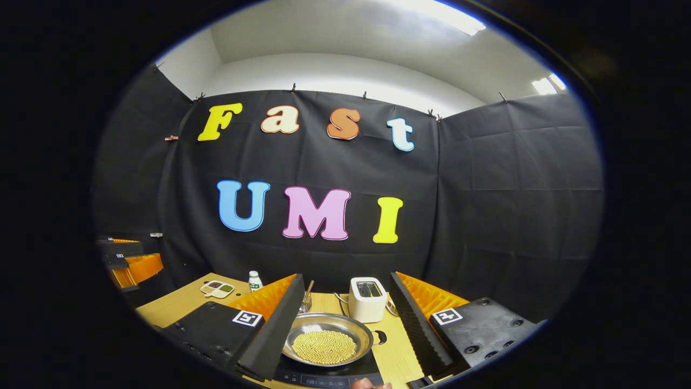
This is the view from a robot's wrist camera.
Depth comparison of pixel x=365, y=314 and pixel x=455, y=170: the farther is pixel x=455, y=170.
Taking depth into account, pixel x=419, y=122 and pixel x=273, y=98 are 108.2 cm apart.
Pixel x=467, y=222 appears at a camera distance of 86.5 cm.
